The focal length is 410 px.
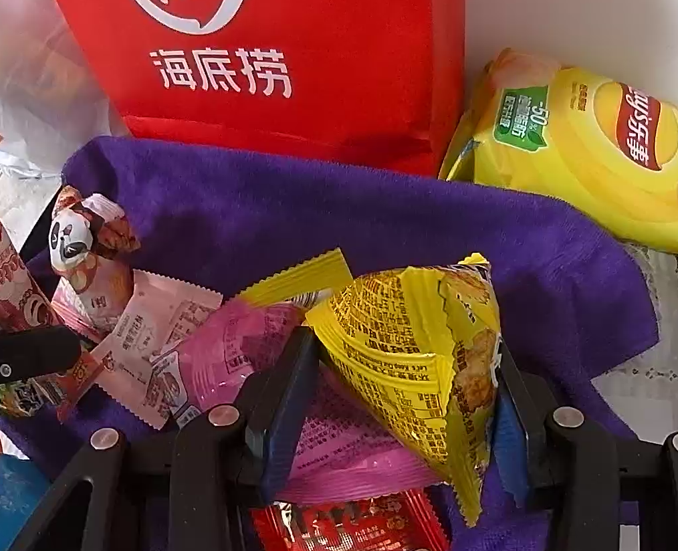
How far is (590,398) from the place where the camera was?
12.7 cm

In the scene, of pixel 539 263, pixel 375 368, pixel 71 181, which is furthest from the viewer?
pixel 71 181

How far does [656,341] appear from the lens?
14.6 cm

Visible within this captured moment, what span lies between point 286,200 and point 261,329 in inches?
4.26

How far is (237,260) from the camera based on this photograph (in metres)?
0.227

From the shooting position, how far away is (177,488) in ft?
0.207

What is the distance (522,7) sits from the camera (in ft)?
0.656

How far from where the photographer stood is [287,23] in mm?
142

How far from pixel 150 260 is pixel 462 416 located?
21.2 centimetres

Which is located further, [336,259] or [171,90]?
[171,90]

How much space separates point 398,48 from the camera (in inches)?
5.35

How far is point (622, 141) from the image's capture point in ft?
0.572

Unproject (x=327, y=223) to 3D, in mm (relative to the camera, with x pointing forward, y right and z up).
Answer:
(223, -6, 28)

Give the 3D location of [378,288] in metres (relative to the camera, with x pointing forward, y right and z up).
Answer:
(0.104, 0.010, -0.003)

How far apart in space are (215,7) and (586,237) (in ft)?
0.633

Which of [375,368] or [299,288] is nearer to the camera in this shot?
[375,368]

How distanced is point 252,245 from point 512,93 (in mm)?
167

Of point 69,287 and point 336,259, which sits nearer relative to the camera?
point 336,259

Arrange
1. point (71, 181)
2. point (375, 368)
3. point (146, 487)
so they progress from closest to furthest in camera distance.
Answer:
point (146, 487), point (375, 368), point (71, 181)

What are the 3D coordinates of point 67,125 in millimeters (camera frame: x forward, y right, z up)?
(256, -218, 108)

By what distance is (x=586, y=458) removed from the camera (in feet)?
0.204

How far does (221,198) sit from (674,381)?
0.275 m

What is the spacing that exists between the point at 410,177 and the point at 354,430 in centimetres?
12.2
